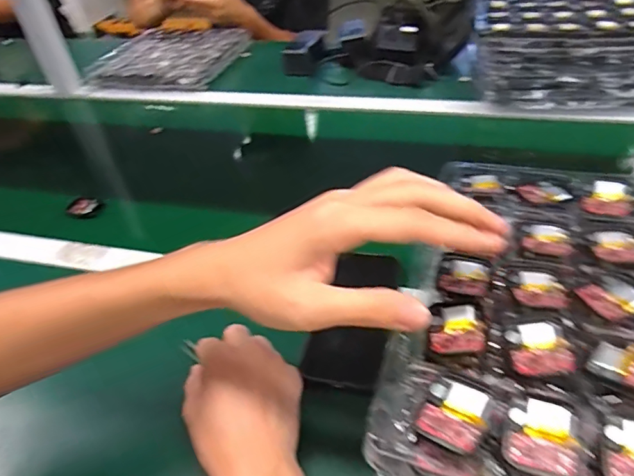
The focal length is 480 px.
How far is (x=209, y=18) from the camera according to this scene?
46.52 inches

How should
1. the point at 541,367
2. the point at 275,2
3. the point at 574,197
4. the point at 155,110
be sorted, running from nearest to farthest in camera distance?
1. the point at 541,367
2. the point at 574,197
3. the point at 155,110
4. the point at 275,2

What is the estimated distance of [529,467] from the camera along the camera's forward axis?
23.6 centimetres

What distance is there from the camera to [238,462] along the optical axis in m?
0.339

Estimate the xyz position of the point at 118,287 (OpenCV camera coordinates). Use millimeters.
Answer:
(-124, 31, 306)

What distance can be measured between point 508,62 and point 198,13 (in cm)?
77.0

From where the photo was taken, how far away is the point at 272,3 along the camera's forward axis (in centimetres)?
128.6

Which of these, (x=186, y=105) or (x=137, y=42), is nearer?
(x=186, y=105)

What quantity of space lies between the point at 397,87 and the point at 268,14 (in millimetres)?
566

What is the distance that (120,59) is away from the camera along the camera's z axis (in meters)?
1.106

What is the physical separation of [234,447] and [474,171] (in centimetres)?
29.7

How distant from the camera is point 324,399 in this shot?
41.9 cm

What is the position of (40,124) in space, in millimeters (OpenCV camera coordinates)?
(-597, -245, 1057)

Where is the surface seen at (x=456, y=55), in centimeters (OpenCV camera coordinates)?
(26.7, -34.8, 91.3)

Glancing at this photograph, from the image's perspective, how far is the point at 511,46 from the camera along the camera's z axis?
72.9cm

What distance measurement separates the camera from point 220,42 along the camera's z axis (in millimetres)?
1105

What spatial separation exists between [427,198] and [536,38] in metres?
0.595

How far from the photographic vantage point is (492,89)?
767 millimetres

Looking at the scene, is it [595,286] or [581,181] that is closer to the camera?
[595,286]

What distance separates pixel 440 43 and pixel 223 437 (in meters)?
0.887

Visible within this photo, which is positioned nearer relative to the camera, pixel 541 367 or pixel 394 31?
pixel 541 367

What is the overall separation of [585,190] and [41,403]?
0.509 metres

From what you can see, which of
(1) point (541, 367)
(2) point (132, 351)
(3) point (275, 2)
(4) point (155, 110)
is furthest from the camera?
(3) point (275, 2)
